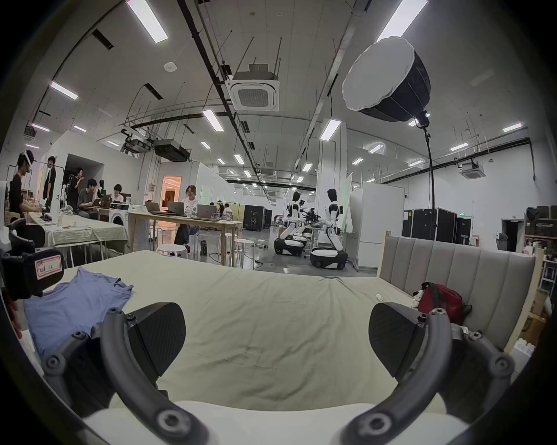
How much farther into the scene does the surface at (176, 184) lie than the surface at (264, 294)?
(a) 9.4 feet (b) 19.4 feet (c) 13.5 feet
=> (b)
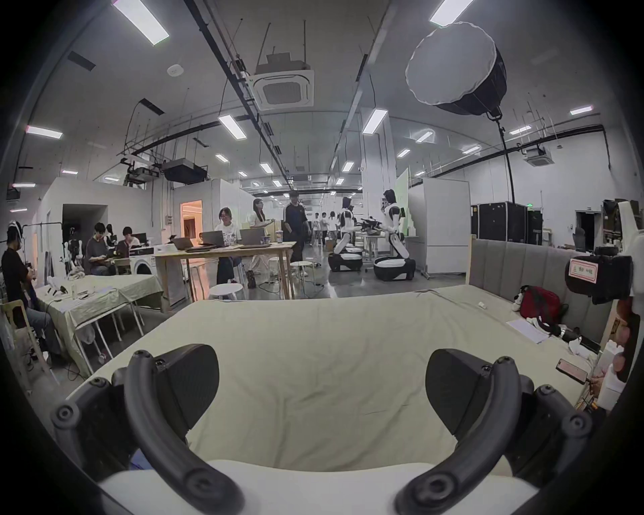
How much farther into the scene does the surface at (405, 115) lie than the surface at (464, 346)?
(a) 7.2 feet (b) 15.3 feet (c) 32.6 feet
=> (b)
